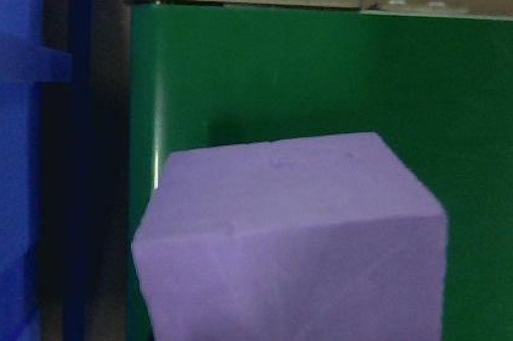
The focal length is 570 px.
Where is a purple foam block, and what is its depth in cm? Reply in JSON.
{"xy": [296, 286], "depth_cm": 11.9}
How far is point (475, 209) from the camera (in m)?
0.21
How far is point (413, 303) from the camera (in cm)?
12.1
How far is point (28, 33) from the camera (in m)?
0.23
